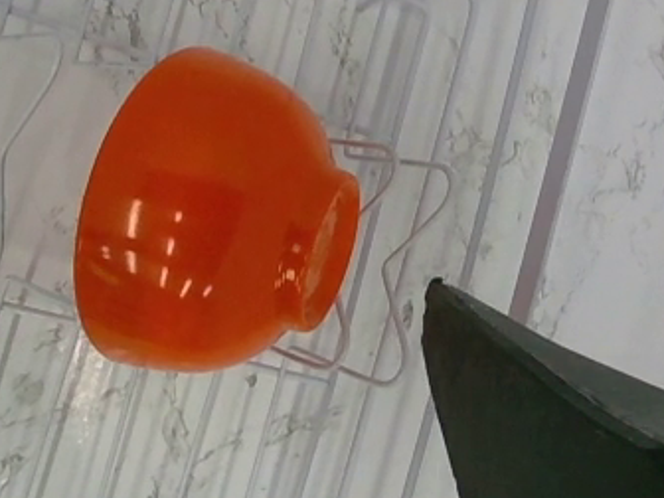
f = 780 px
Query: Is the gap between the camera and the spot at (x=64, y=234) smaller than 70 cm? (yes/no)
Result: Yes.
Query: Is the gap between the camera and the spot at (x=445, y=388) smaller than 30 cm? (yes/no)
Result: Yes.
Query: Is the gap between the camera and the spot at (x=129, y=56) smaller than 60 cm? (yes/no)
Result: Yes.
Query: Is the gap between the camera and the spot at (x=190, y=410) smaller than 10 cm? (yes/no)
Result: No.
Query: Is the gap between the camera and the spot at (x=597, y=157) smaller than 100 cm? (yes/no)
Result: Yes.
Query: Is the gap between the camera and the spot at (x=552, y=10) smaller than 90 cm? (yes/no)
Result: Yes.
